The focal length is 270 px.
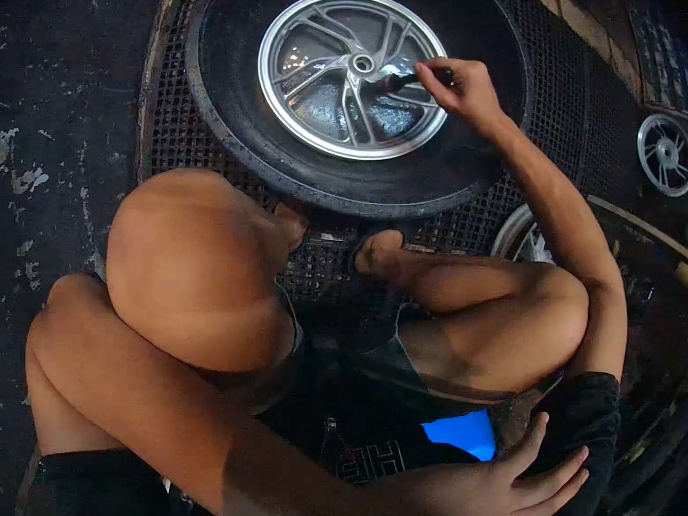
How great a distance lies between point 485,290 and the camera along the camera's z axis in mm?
305

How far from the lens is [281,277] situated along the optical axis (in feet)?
2.21

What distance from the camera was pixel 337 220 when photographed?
67.5 cm

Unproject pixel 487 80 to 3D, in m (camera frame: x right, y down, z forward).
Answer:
(0.181, -0.217, 0.248)

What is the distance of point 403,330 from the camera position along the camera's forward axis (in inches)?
14.08

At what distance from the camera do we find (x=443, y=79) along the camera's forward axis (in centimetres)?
26.4

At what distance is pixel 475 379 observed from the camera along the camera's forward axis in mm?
244

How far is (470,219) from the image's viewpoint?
0.68 m

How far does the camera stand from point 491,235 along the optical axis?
2.312 ft

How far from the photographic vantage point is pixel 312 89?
1.562 feet
